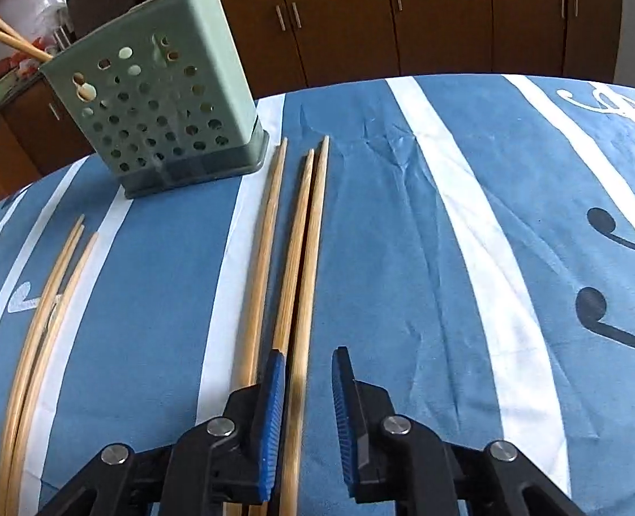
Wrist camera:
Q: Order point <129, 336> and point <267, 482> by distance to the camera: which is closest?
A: point <267, 482>
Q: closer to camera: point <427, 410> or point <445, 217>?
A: point <427, 410>
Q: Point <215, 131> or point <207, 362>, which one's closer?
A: point <207, 362>
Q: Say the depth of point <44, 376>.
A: 16.8 cm
